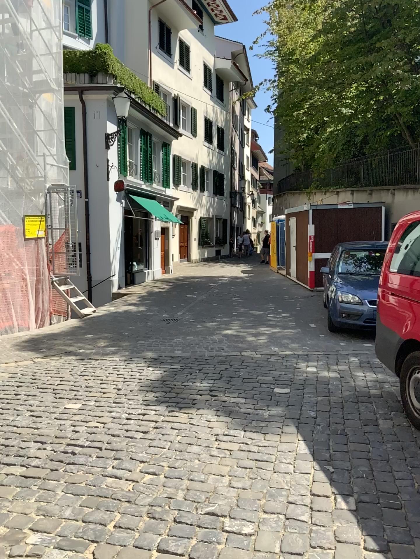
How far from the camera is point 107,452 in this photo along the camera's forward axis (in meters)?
3.38

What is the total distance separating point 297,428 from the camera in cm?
388

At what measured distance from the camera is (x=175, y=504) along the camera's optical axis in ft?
8.92

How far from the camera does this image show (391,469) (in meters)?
3.15

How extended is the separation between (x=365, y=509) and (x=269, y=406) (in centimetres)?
173

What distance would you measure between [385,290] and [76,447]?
122 inches

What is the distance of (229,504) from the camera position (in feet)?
8.98

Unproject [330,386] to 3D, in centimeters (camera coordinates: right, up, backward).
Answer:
(124, -113, -485)

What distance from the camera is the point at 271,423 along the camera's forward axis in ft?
13.1

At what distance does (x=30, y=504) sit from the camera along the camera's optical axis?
2670 mm

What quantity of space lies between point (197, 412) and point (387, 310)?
2.03 metres

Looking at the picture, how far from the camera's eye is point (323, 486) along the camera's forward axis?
115 inches

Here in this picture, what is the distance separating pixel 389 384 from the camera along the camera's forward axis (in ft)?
16.1

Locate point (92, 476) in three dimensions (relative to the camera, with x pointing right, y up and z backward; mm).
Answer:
(-767, -1280, -3014)

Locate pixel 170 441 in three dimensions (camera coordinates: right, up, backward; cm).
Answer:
(-31, -126, -360)
